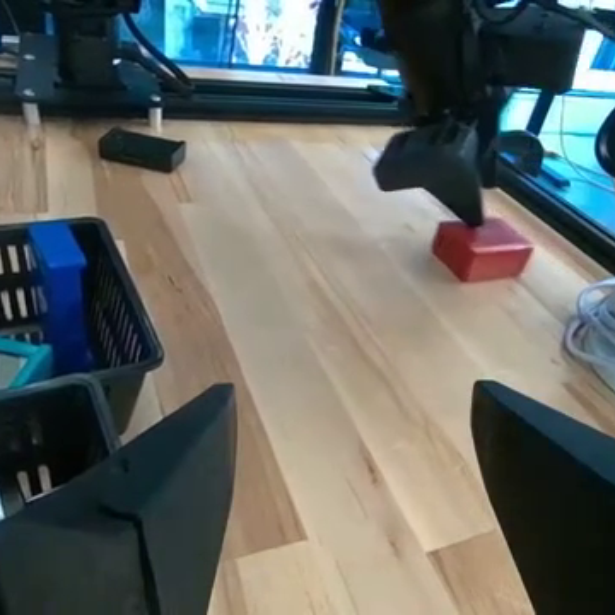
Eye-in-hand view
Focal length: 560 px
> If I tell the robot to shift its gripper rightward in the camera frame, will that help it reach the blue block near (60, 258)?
no
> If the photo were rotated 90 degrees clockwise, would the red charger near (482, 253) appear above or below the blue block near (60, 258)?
below
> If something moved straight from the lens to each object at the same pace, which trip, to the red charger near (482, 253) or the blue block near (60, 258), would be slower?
the red charger
